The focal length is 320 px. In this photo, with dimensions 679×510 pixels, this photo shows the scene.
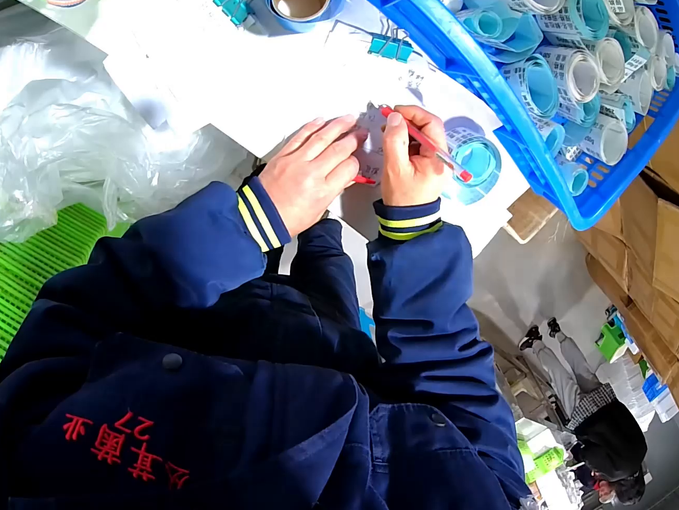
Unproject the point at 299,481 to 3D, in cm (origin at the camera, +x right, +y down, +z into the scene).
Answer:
(-2.1, 10.9, 12.5)

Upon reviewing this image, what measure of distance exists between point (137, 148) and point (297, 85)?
25.5 cm

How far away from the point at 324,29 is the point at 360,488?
36.5 cm

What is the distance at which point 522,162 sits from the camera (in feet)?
1.171

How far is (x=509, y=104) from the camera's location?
0.227m

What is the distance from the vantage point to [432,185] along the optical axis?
27.8 cm

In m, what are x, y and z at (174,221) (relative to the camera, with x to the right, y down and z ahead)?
(-0.144, -0.031, 0.251)

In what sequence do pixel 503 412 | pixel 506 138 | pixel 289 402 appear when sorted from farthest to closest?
pixel 506 138 → pixel 503 412 → pixel 289 402

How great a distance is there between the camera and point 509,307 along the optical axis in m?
1.749

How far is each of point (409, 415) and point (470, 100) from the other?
0.322 metres

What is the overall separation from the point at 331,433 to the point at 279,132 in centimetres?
27.9

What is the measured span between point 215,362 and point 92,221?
31.47 inches

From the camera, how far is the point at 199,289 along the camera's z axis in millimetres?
270

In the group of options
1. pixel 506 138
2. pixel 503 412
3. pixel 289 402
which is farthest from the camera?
pixel 506 138

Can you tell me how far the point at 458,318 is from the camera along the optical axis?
0.997ft

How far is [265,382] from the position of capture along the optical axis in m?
0.193

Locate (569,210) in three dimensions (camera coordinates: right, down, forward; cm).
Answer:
(26.2, -5.7, 29.5)

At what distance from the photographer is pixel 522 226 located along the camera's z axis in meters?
0.881

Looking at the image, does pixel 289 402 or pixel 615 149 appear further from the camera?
pixel 615 149

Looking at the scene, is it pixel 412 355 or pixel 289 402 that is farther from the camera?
pixel 412 355

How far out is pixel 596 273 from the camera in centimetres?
156.4

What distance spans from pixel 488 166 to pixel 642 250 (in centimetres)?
95.5
